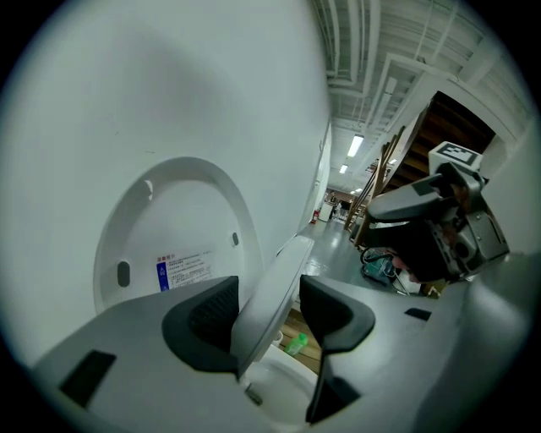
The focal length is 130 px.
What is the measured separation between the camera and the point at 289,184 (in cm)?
94.8

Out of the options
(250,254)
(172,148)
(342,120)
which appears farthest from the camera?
(342,120)

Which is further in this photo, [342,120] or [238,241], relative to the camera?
[342,120]

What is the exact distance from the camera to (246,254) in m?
0.390

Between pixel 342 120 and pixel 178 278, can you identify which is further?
pixel 342 120

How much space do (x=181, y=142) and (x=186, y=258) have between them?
0.237 meters

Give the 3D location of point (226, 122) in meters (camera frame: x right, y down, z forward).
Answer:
(-0.114, -0.247, 0.286)

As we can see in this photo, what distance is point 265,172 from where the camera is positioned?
561 millimetres

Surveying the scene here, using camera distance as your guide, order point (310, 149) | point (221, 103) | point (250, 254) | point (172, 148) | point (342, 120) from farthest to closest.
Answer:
point (342, 120)
point (310, 149)
point (250, 254)
point (221, 103)
point (172, 148)

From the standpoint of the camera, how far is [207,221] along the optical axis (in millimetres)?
275

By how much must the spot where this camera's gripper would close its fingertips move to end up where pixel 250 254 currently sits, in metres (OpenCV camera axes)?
(-0.066, 0.068, 0.280)

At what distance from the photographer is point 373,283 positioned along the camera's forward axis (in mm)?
1147

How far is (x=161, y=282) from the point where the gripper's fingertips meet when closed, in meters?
0.229

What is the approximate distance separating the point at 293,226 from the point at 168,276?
1.508m

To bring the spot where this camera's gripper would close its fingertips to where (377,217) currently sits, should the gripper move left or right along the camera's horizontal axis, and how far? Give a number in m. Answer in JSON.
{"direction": "right", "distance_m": 0.104}

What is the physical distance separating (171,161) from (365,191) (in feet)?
12.794

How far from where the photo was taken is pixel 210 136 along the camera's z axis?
26.3 centimetres

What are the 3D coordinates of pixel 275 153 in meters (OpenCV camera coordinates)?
(0.033, -0.307, 0.596)

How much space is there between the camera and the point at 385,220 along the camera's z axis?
0.341 feet

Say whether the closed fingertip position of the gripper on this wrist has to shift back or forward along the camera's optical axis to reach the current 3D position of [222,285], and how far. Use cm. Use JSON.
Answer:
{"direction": "back", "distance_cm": 3.5}

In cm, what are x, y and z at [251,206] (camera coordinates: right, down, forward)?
(-7.9, -3.8, 56.1)

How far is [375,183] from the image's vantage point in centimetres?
218.3

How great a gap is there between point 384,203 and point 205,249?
331 millimetres

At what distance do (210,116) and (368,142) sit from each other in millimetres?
3365

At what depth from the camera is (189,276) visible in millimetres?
238

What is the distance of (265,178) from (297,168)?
53.4cm

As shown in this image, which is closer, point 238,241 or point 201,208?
point 201,208
